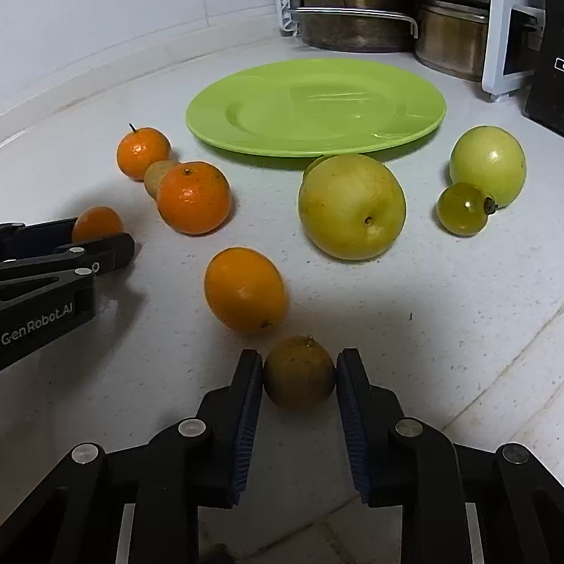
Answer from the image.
With x counting up from the image's left edge, would assigning the green apple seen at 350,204's x to the orange seen at 243,285 by mistake give an x that is too small or too large? -> too large
If the robot exchanged the positions of the orange seen at 243,285 and the green apple, would the orange seen at 243,285 appear on the right or left of the green apple? -> right
